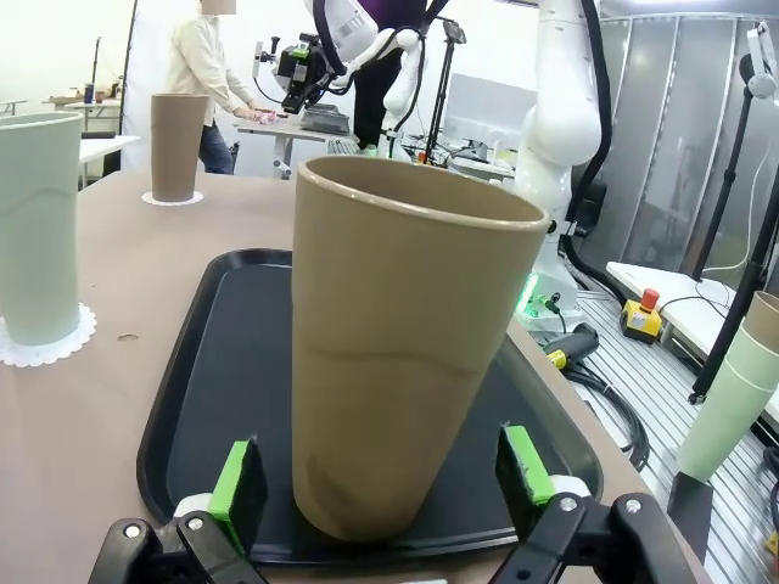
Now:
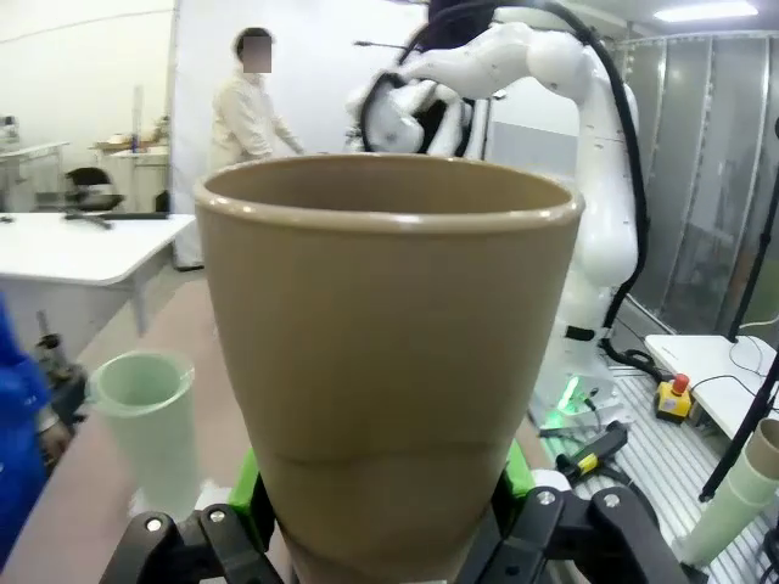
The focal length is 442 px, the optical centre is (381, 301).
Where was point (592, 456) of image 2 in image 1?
[560, 353]
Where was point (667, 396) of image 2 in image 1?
[635, 312]
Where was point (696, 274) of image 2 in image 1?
[651, 251]
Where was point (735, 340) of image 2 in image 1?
[700, 280]
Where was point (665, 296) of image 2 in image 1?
hidden
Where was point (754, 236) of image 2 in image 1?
[710, 209]
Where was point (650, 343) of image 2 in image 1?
[612, 268]
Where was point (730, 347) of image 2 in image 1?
[696, 284]
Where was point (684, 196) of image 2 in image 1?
[641, 170]
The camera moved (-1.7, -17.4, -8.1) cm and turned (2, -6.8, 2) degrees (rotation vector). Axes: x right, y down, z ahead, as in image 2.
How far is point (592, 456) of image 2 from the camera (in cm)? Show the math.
Match in image 1: (560, 353)
Lens distortion: too large to triangulate
Depth ≈ 64.7 cm
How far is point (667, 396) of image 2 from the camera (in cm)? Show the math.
Match in image 1: (635, 312)
Lens distortion: too large to triangulate
Depth ≈ 79.7 cm
